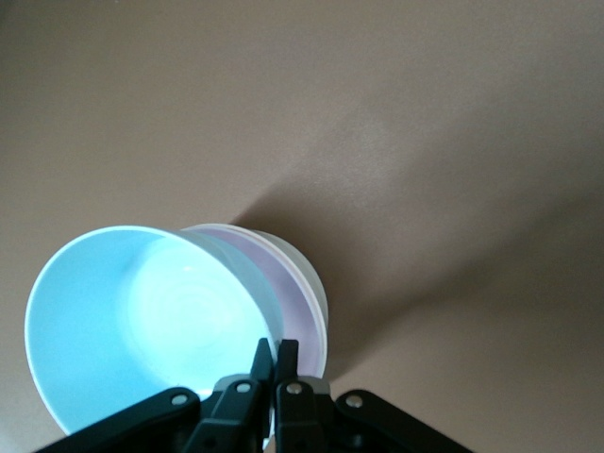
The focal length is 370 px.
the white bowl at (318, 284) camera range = 21.9 centimetres.
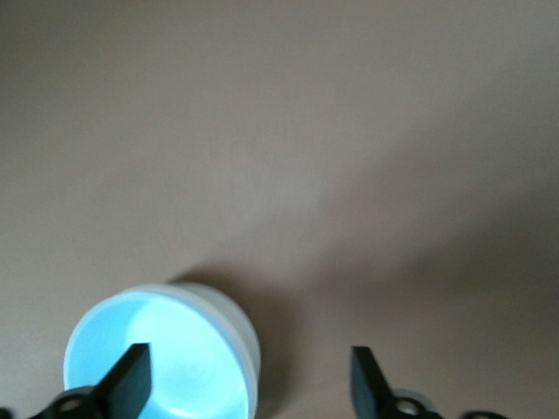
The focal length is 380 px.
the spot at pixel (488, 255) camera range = 22.4 centimetres.
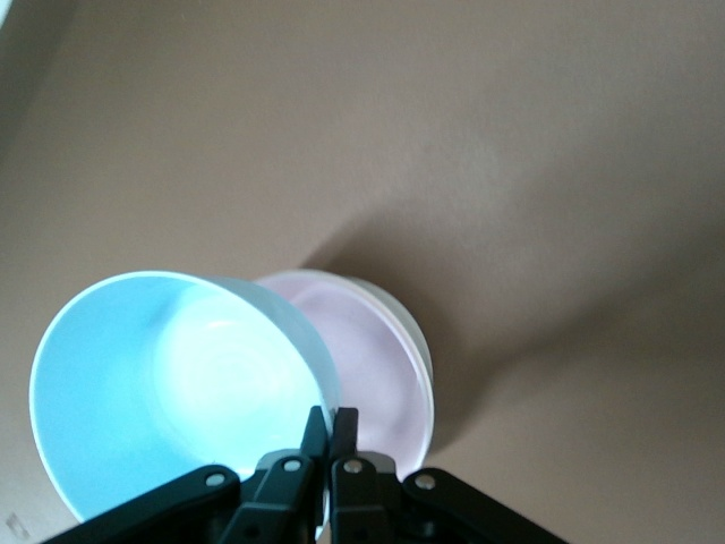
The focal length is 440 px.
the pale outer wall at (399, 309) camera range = 22.8 centimetres.
